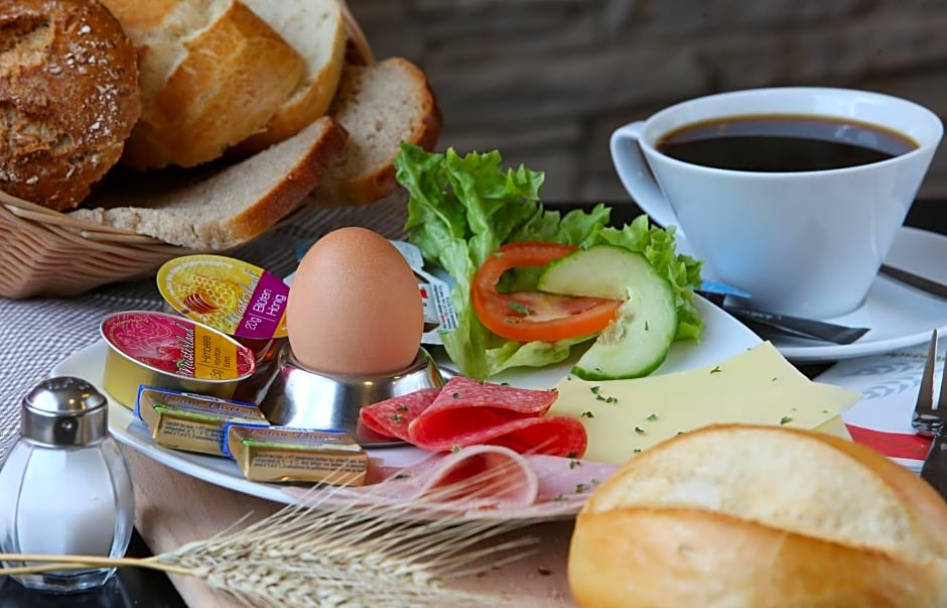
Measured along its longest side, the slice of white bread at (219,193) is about 11.5 centimetres.
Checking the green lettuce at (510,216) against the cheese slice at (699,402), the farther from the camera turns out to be the green lettuce.
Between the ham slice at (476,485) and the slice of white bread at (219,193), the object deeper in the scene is the slice of white bread.
